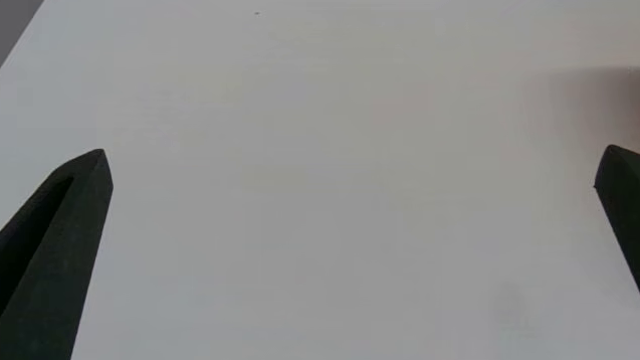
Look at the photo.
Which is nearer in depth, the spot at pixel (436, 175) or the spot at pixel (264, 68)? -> The spot at pixel (436, 175).
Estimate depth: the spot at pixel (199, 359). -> Around 30.0 cm.
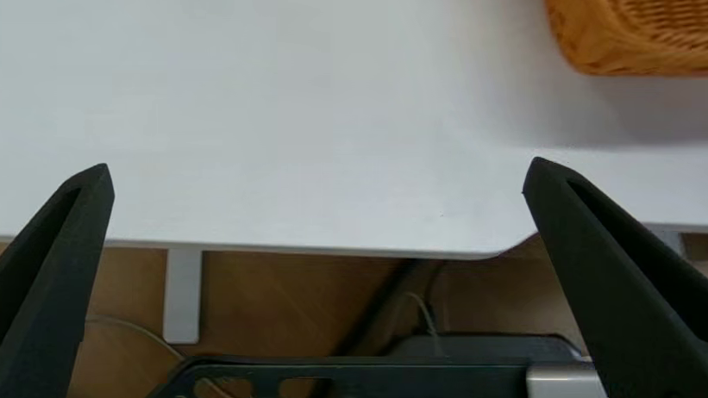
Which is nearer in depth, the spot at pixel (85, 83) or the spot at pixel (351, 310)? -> The spot at pixel (85, 83).
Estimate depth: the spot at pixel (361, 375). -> Around 34.1 cm.
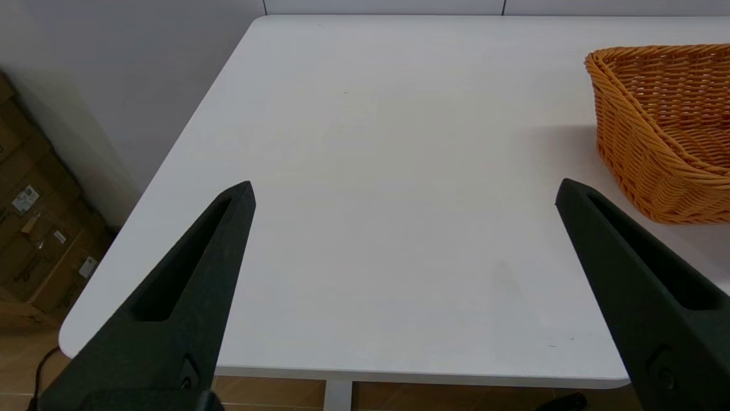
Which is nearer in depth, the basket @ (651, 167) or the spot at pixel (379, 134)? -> The basket @ (651, 167).
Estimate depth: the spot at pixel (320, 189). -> Around 39.0 cm.
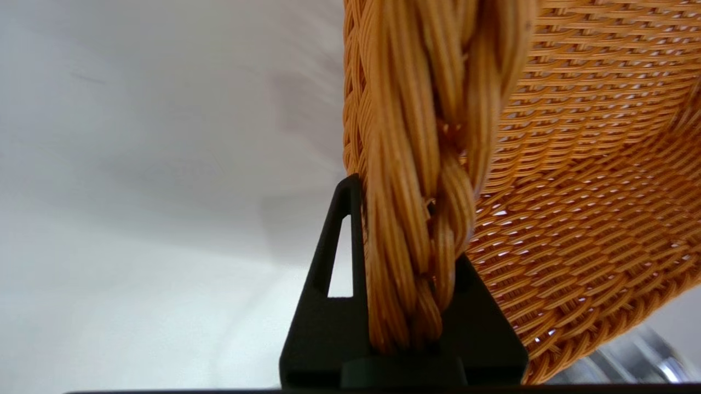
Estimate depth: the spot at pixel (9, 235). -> Around 16.1 cm.
